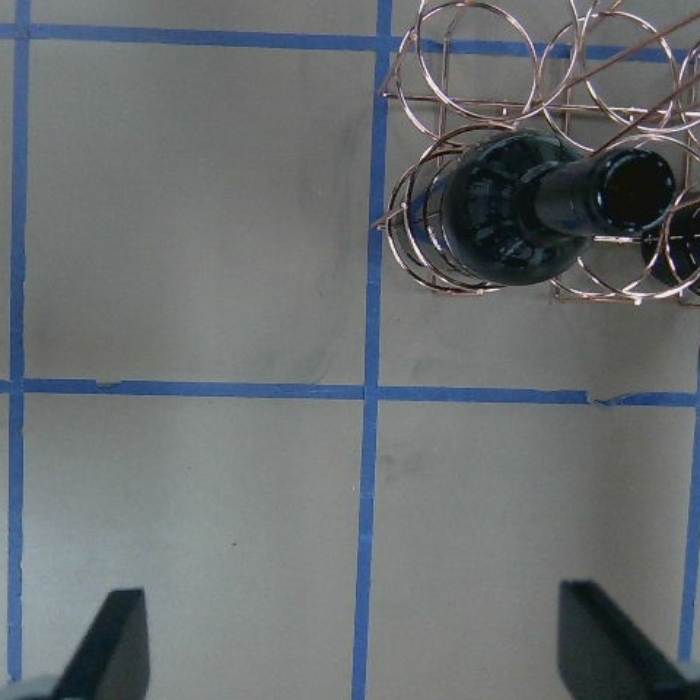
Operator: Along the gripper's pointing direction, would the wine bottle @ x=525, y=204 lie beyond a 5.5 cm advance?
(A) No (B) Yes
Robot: B
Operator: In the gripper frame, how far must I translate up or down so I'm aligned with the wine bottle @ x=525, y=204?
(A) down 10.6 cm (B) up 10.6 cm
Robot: B
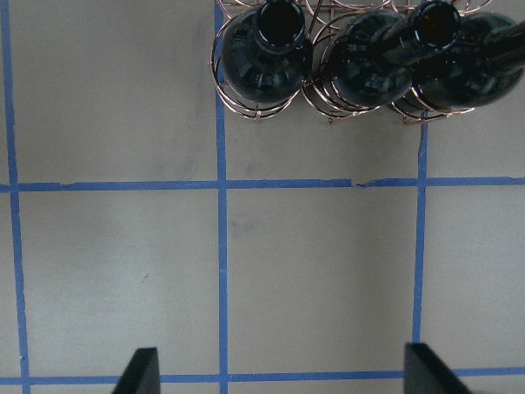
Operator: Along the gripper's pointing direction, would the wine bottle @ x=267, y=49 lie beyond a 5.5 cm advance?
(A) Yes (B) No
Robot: A
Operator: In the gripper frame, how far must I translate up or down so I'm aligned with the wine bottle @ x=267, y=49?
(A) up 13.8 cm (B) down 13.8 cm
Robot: A
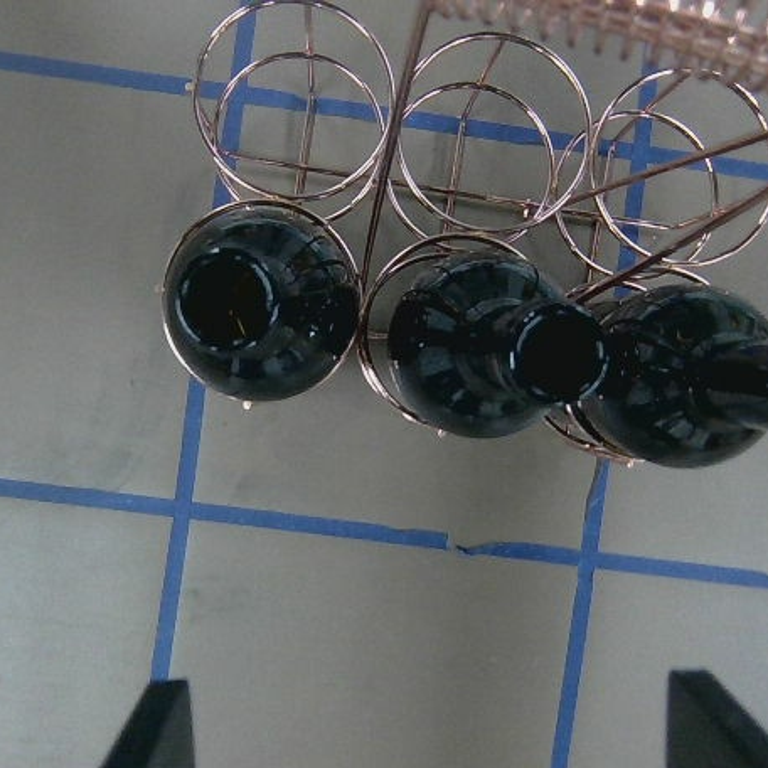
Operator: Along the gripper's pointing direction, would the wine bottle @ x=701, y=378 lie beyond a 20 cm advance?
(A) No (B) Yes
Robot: A
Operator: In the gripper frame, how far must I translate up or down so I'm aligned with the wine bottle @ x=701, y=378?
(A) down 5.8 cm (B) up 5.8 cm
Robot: B
